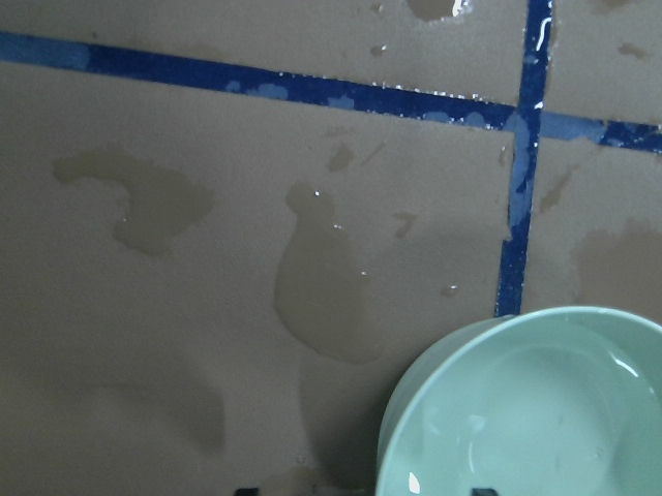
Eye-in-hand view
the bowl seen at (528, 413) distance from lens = 18.0 centimeters
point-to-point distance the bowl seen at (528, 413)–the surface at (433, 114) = 11.7 centimeters
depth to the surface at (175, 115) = 16.6 centimeters
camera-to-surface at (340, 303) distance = 17.6 centimeters
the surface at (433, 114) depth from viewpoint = 17.7 centimeters
